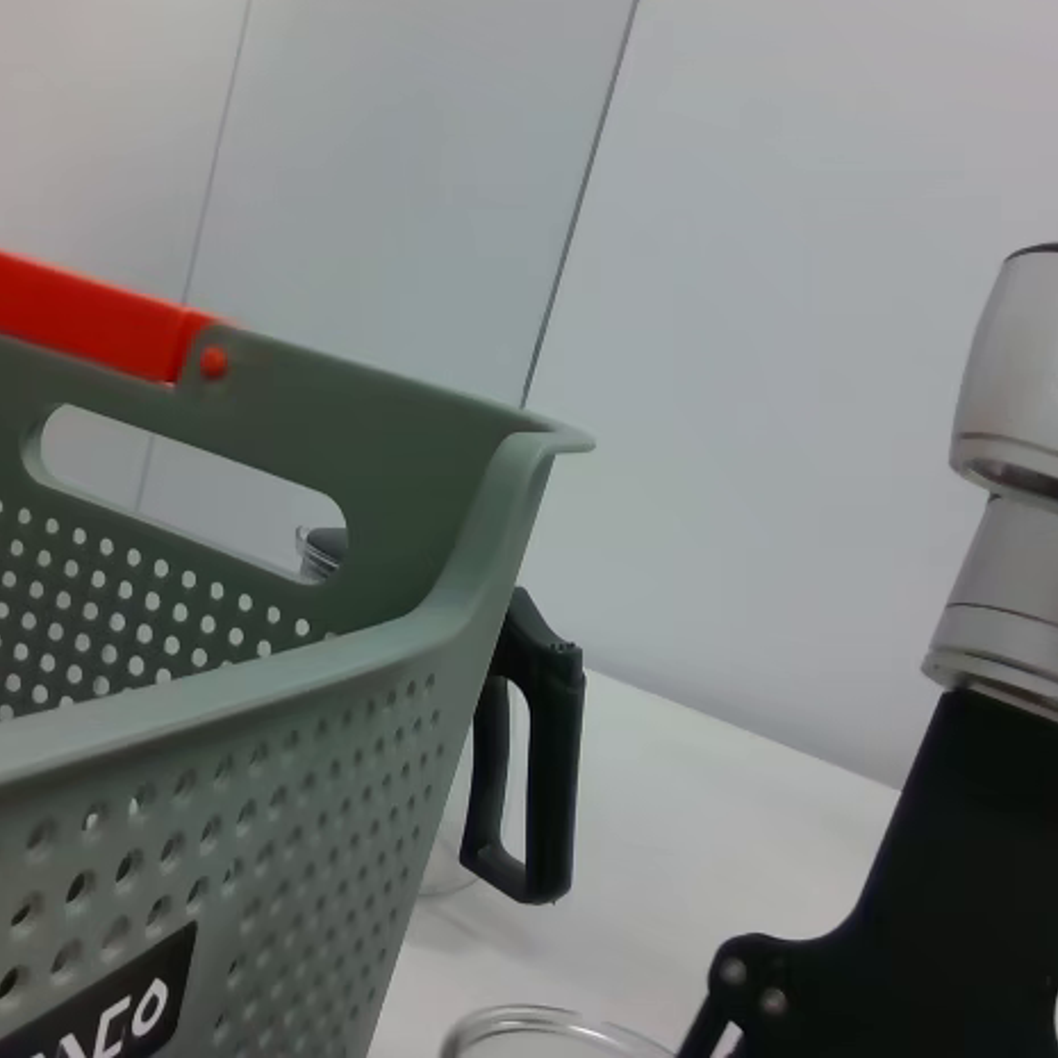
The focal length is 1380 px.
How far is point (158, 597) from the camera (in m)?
0.41
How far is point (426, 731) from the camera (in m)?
0.29
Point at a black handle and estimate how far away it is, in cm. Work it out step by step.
Pixel: (535, 660)
Endpoints: (514, 897), (533, 604)
Size in the image = sqrt((533 - 514)^2 + (897 - 604)^2) = 294 px
Real size: about 10.4 cm
Depth = focal length * real size / size in the image = 1380 * 10.4 / 294 = 48.8 cm
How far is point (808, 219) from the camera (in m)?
0.85
